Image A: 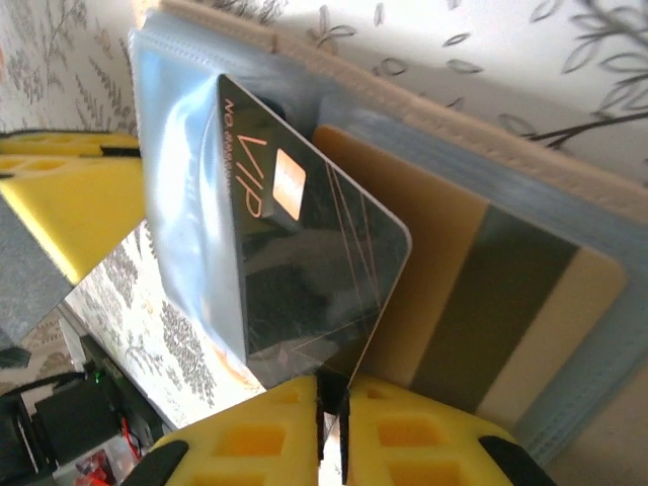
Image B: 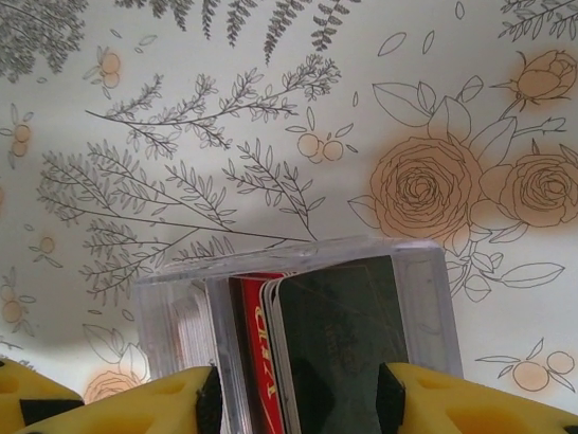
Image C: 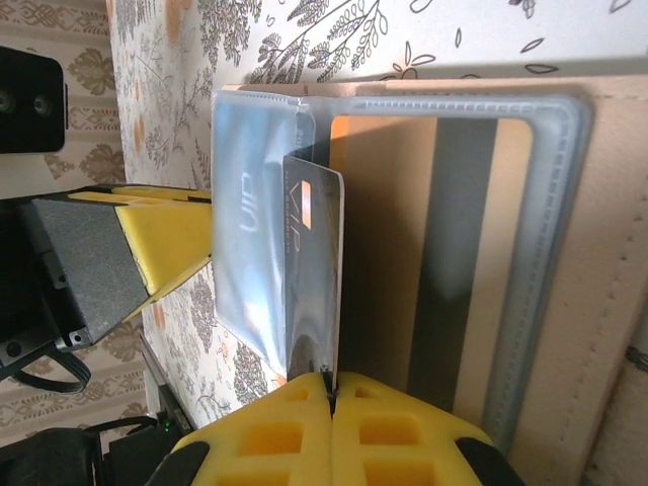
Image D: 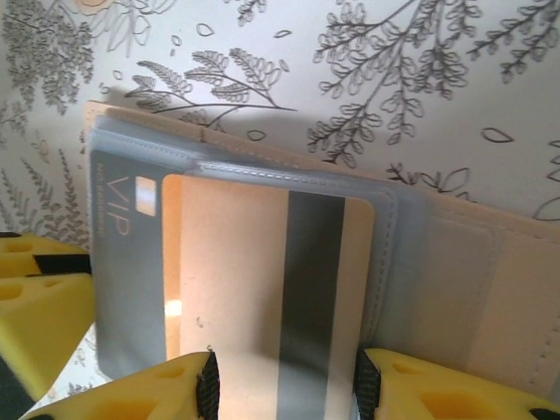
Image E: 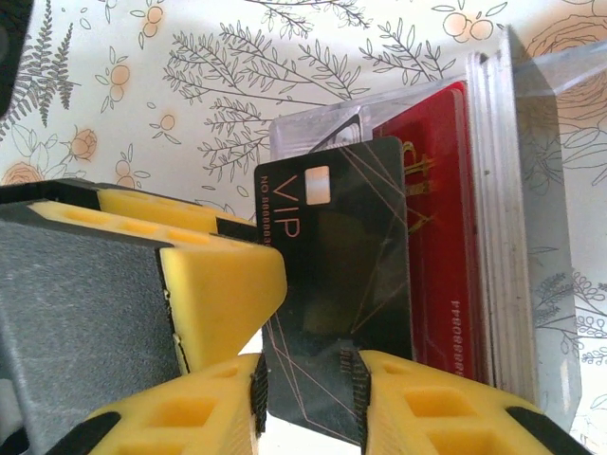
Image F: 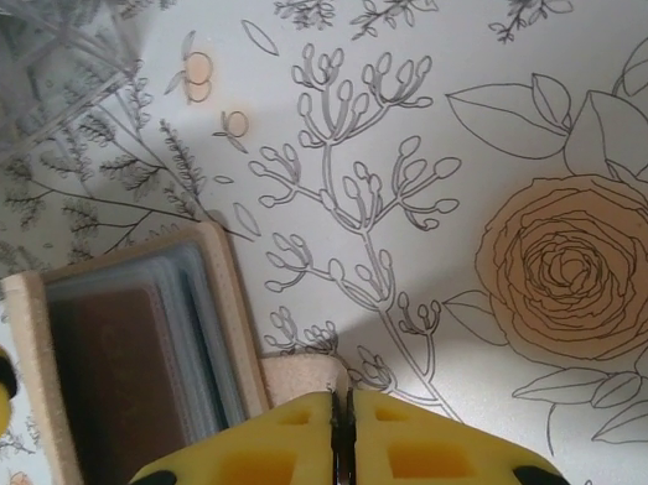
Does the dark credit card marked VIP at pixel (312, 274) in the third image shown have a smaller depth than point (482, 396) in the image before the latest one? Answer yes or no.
No
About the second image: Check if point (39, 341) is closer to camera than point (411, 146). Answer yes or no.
No
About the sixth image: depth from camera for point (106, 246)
6.4 in
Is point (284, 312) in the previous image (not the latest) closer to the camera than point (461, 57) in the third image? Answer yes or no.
No
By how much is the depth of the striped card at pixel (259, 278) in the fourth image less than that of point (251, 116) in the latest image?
1.3 in
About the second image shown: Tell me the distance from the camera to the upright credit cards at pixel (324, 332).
4.1 in
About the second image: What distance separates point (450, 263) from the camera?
6.0 in
